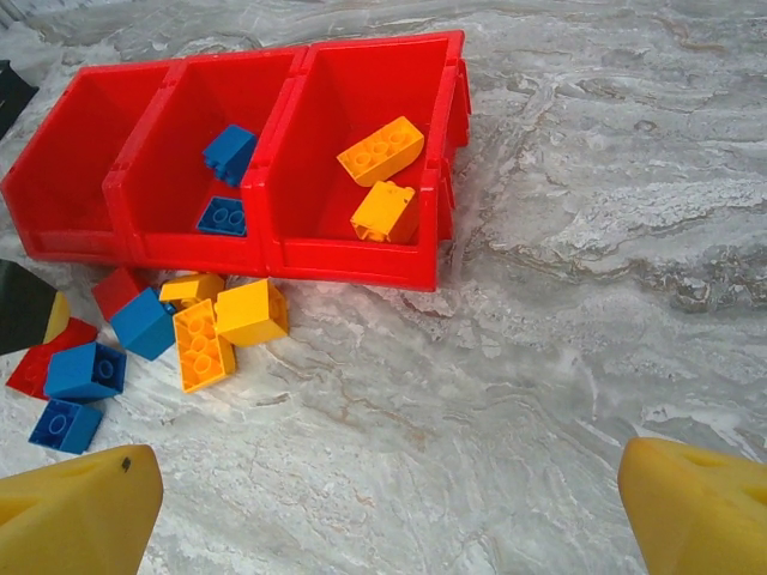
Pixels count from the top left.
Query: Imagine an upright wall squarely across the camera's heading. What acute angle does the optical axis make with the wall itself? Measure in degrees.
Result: 31
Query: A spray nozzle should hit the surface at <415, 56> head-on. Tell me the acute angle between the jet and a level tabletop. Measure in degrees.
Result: 6
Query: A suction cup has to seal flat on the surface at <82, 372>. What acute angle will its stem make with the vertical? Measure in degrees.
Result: 2
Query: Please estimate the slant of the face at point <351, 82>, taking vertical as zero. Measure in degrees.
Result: 4
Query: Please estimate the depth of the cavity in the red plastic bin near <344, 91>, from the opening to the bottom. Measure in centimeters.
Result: 7.5
